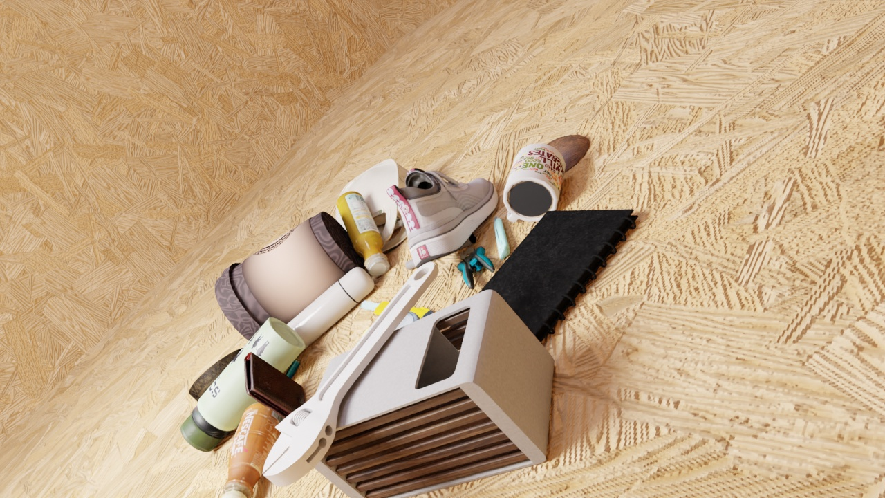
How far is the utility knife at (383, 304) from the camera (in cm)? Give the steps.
Edge pixels: (359, 307), (433, 312)
Real size parallel to the image plane ≈ 11.2 cm
Size in the image = √((433 − 359)² + (312 − 307)²) = 74 px
Focal length ≈ 630 px
Distance from the camera = focal length × real size ÷ size in the image = 630 × 11.2 ÷ 74 = 95.4 cm
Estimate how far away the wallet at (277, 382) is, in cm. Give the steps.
Edge pixels: (245, 359), (306, 400)
Real size parallel to the image plane ≈ 10.6 cm
Size in the image = √((306 − 245)² + (400 − 359)²) = 73 px
Distance from the camera = focal length × real size ÷ size in the image = 630 × 10.6 ÷ 73 = 91.5 cm
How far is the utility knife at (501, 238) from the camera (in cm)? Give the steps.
Edge pixels: (496, 216), (504, 259)
Real size parallel to the image plane ≈ 6.3 cm
Size in the image = √((504 − 496)² + (259 − 216)²) = 44 px
Distance from the camera = focal length × real size ÷ size in the image = 630 × 6.3 ÷ 44 = 90.2 cm
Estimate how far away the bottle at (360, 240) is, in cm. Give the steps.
Edge pixels: (345, 192), (383, 275)
Real size parallel to the image plane ≈ 16.5 cm
Size in the image = √((383 − 345)² + (275 − 192)²) = 91 px
Distance from the camera = focal length × real size ÷ size in the image = 630 × 16.5 ÷ 91 = 114.2 cm
